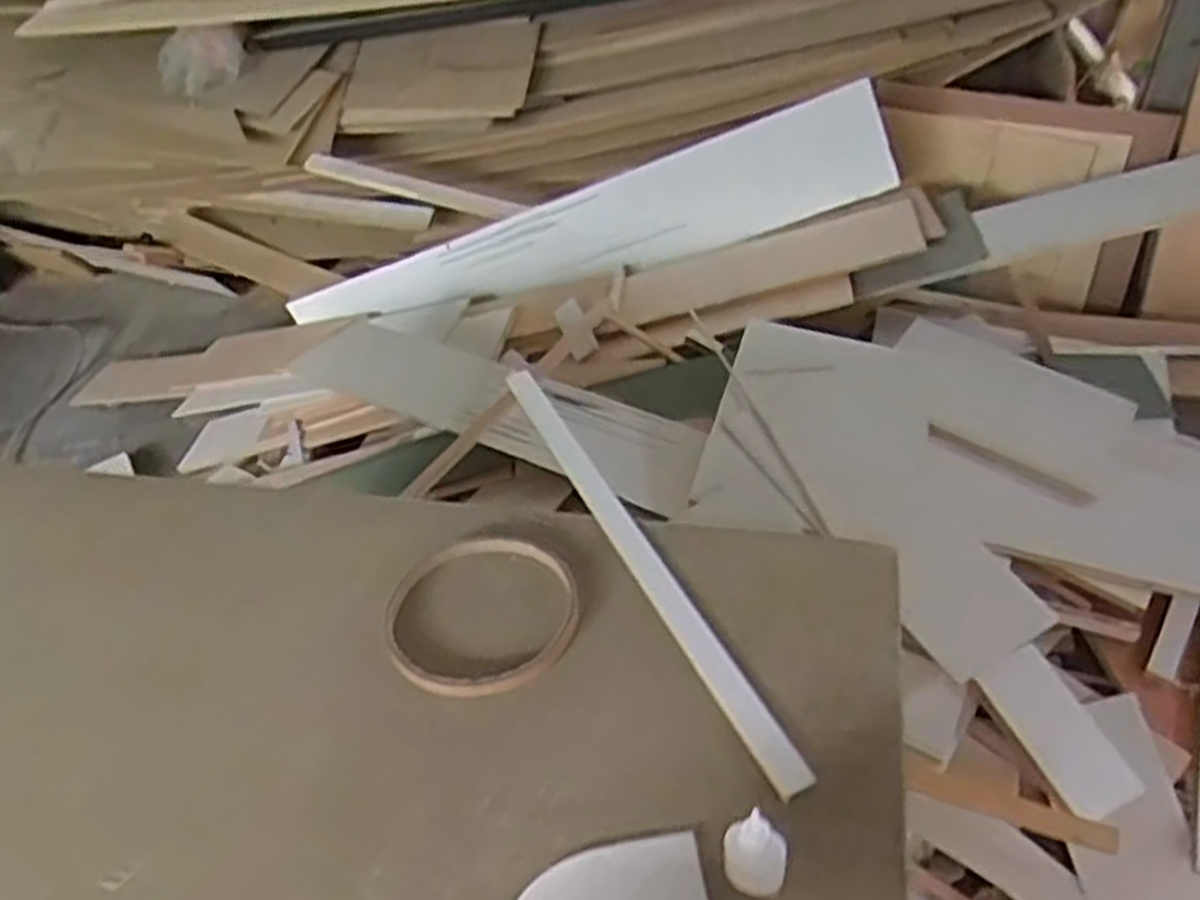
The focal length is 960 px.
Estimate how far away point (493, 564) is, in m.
0.82
